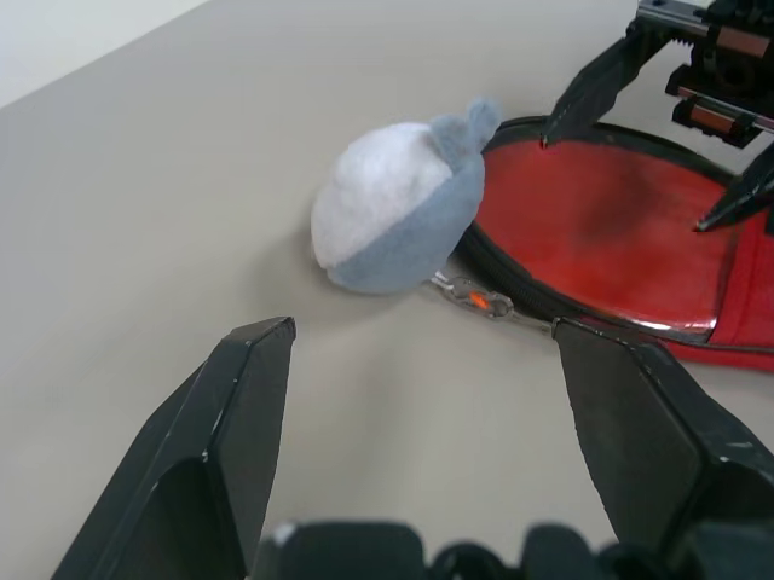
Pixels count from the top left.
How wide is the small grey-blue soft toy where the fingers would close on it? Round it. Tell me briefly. About 6 centimeters across.
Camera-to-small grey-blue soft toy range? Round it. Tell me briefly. Around 19 centimeters.
